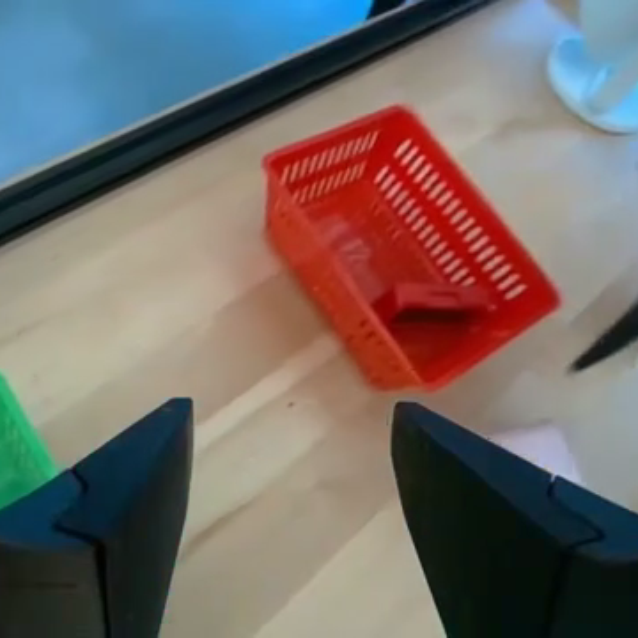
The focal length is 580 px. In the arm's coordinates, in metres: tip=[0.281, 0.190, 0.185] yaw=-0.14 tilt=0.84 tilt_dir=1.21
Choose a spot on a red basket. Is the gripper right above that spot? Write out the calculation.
Red basket: at (387, 233)
Spot straight below the gripper: (165, 536)
Gap right in the picture ≈ 0.135 m
Gap up in the picture ≈ 0.192 m
Picture right, in the arm's axes = (cos(yaw), sin(yaw)) = (cos(-0.14), sin(-0.14)) = (0.990, -0.140)
Picture up, in the arm's axes = (-sin(yaw), cos(yaw)) = (0.140, 0.990)
Move = gap right × picture right + gap up × picture up = 0.135 × (0.990, -0.140) + 0.192 × (0.140, 0.990) = (0.161, 0.171) m
New position = tip + move = (0.281, 0.190) + (0.161, 0.171) = (0.442, 0.361) m
Distance to move = √(0.161² + 0.171²) = 0.235 m
Lined up (within 0.02 m)? 0.235 ≥ 0.02, so no
